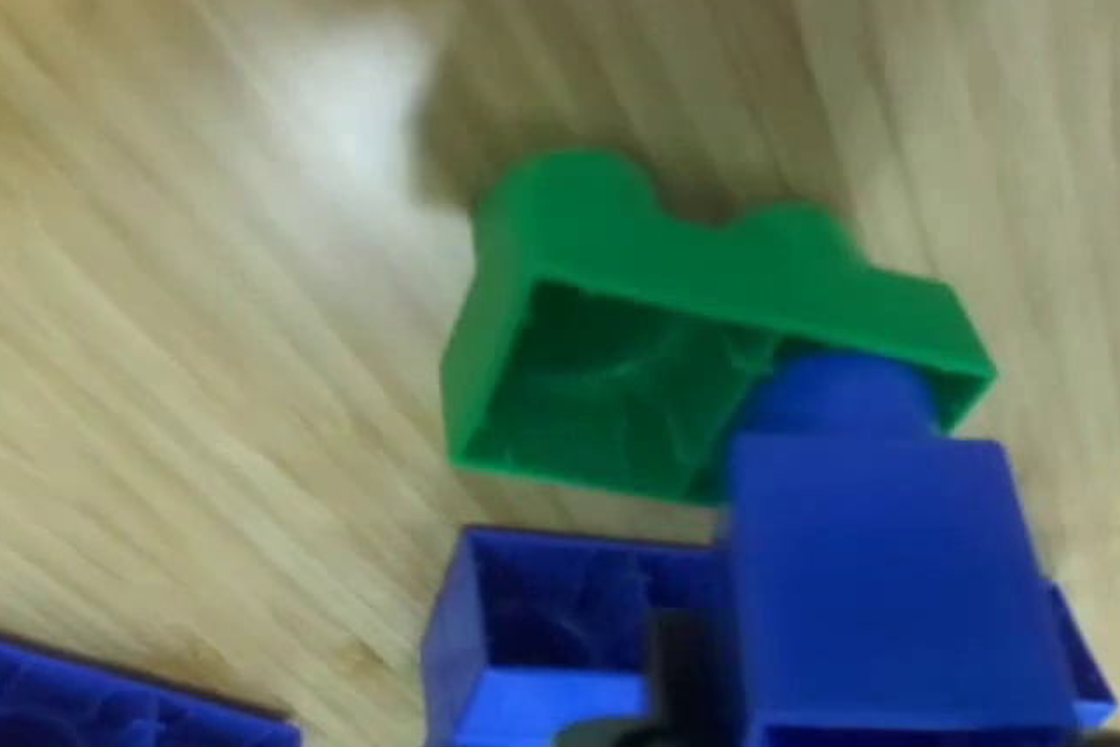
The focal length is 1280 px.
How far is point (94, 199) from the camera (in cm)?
16.3
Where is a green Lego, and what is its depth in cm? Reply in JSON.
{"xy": [709, 288], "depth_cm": 15.4}
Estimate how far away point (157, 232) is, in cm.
16.8
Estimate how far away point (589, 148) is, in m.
0.17
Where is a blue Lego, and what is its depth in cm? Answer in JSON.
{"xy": [903, 573], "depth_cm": 13.5}
